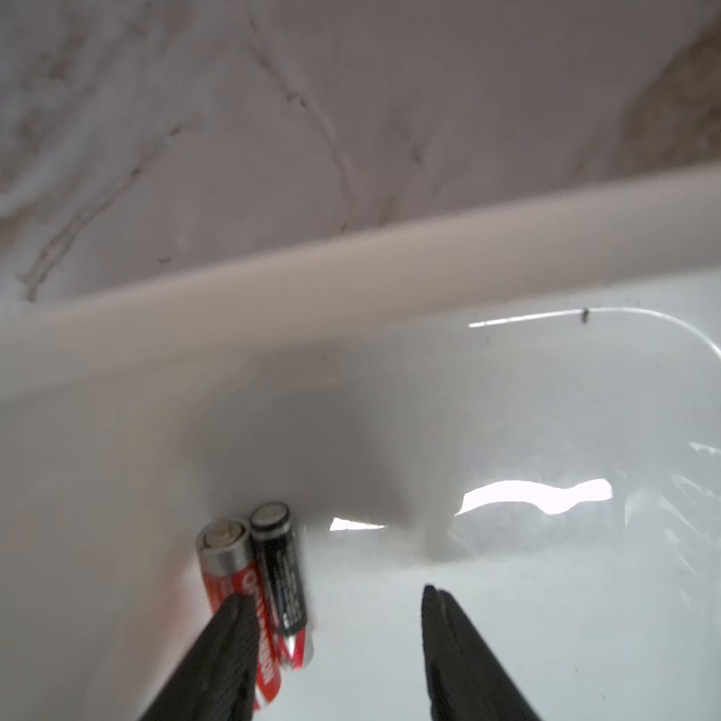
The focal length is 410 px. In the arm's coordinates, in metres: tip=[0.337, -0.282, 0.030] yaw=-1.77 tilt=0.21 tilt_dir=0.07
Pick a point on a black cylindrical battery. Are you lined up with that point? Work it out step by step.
Black cylindrical battery: pixel (283, 569)
Where the gripper would land: (345, 563)
Error right in the picture ≈ -0.016 m
Error up in the picture ≈ 0.003 m
Picture right, in the arm's axes = (cos(yaw), sin(yaw)) = (cos(-1.77), sin(-1.77)) = (-0.198, -0.980)
Picture up, in the arm's axes = (-sin(yaw), cos(yaw)) = (0.980, -0.198)
Move = error right * picture right + error up * picture up = -0.016 * (-0.198, -0.980) + 0.003 * (0.980, -0.198) = (0.006, 0.015) m
Goal = tip + move = (0.337, -0.282) + (0.006, 0.015) = (0.343, -0.267) m
Length of the move = sqrt(0.006^2 + 0.015^2) = 0.016 m
Lined up (within 0.02 m)? 0.016 < 0.02, so yes
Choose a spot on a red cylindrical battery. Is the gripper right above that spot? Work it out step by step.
Red cylindrical battery: pixel (228, 564)
Where the gripper would land: (345, 563)
Error right in the picture ≈ -0.029 m
Error up in the picture ≈ 0.005 m
Picture right, in the arm's axes = (cos(yaw), sin(yaw)) = (cos(-1.77), sin(-1.77)) = (-0.198, -0.980)
Picture up, in the arm's axes = (-sin(yaw), cos(yaw)) = (0.980, -0.198)
Move = error right * picture right + error up * picture up = -0.029 * (-0.198, -0.980) + 0.005 * (0.980, -0.198) = (0.011, 0.027) m
Goal = tip + move = (0.337, -0.282) + (0.011, 0.027) = (0.348, -0.255) m
Length of the move = sqrt(0.011^2 + 0.027^2) = 0.029 m
Lined up (within 0.02 m)? 0.029 >= 0.02, so no
